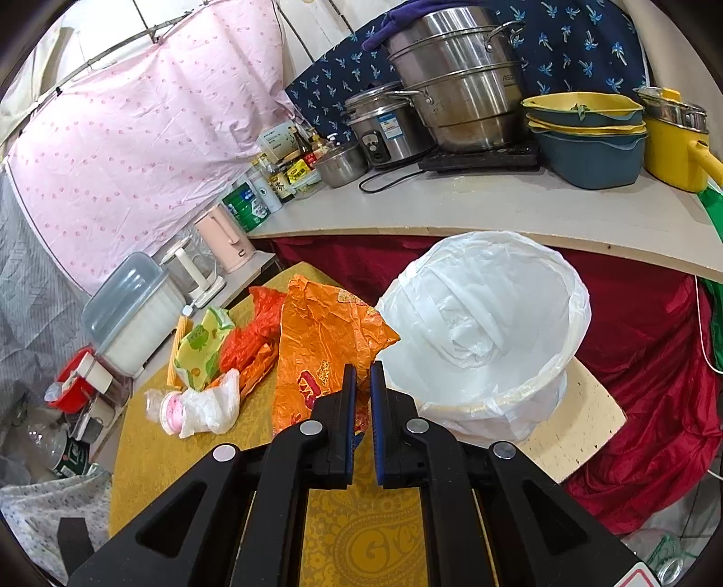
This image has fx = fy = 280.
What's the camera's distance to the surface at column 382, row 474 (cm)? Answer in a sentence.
In this image, the depth of the surface at column 382, row 474 is roughly 6.2cm.
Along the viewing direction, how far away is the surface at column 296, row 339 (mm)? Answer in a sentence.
The distance from the camera to the surface at column 296, row 339 is 133mm.
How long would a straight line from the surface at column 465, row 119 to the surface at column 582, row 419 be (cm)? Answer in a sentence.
Between the surface at column 465, row 119 and the surface at column 582, row 419, the distance is 58.4cm.
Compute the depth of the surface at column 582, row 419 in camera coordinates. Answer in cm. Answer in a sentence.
Looking through the camera, the surface at column 582, row 419 is about 32.6cm away.
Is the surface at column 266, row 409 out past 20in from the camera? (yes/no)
No
